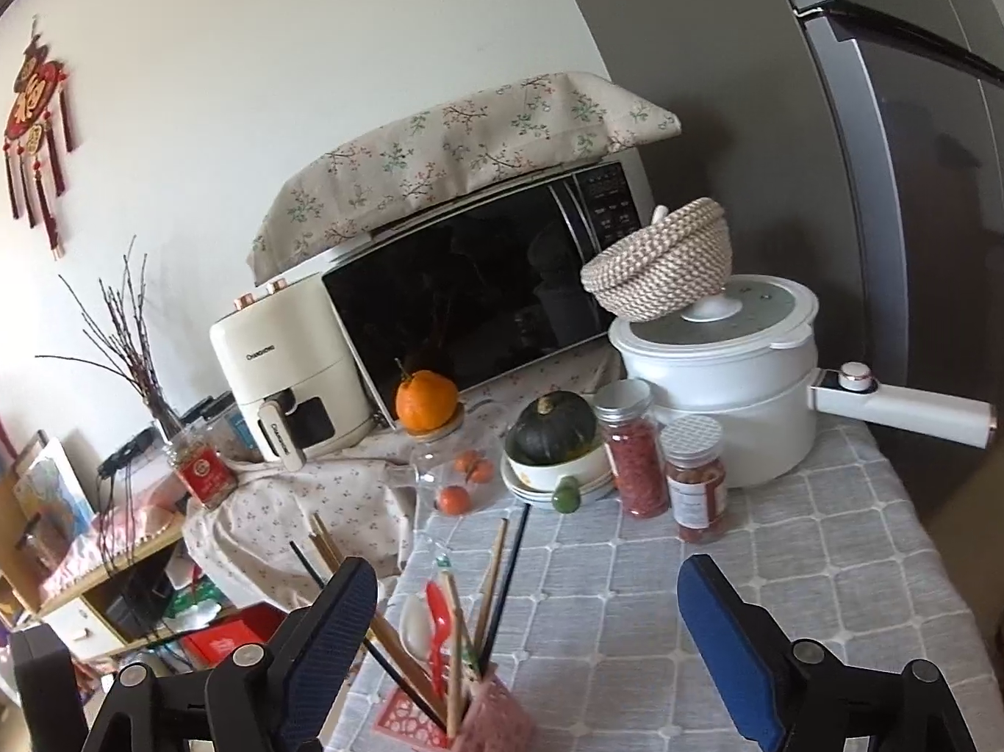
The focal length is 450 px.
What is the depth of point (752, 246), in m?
0.603
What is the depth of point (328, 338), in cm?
65.6
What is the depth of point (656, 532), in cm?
46.0
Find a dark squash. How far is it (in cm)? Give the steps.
Position in the image: (553, 429)
Opposite edges: (539, 398), (560, 462)
Apparent size = sqrt((560 - 539)^2 + (462 - 398)^2) = 67 px
True size ≈ 8.2 cm
Distance from the camera = focal length * true size / apparent size = 450 * 8.2 / 67 = 55.1 cm
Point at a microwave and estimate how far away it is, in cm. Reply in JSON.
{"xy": [471, 290], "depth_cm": 58.6}
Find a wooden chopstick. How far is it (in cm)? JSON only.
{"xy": [479, 635], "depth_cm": 27.0}
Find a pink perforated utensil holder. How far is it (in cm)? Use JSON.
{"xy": [495, 731], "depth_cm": 27.4}
